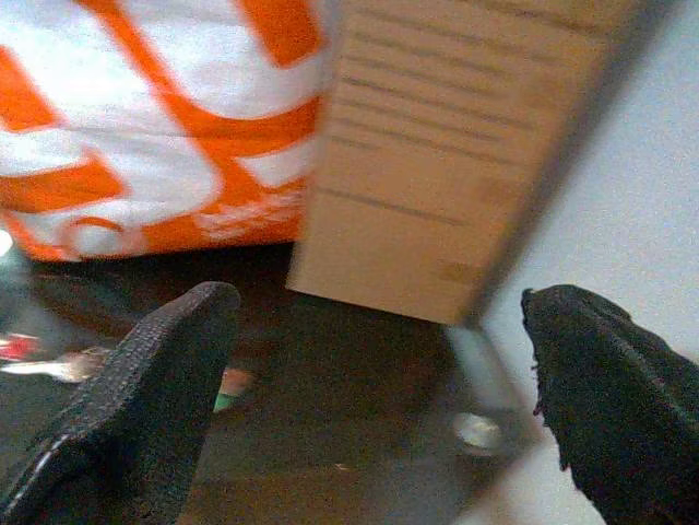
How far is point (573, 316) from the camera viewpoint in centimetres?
8.4

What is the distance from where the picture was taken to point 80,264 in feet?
1.366

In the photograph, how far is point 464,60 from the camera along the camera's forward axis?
29.3 centimetres

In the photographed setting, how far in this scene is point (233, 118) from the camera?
1.151ft

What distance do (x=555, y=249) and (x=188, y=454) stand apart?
400 millimetres

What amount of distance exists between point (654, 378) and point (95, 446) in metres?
0.077

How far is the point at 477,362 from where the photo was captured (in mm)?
411

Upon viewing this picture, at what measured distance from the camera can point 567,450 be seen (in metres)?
0.085

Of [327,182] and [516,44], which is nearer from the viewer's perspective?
[516,44]

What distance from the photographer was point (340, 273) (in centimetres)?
42.4

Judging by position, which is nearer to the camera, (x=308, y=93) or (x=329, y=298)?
(x=308, y=93)

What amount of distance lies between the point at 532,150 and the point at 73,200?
1.219 feet

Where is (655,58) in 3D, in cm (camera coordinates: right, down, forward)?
(22.2, -14.1, 31.6)

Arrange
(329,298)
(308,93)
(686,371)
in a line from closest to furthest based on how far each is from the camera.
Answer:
(686,371) < (308,93) < (329,298)

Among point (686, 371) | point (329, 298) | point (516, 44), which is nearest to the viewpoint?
point (686, 371)

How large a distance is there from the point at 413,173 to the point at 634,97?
0.572ft

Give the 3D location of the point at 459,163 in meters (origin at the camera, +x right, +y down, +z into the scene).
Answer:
(0.086, -0.071, 0.340)

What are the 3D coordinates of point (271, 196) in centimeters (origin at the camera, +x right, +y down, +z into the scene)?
(-7.0, -5.5, 40.7)

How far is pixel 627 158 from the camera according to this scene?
33.8cm

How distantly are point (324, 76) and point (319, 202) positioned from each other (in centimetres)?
10.2

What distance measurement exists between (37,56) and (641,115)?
437mm

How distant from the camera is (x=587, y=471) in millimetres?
78

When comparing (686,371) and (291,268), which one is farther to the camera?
(291,268)
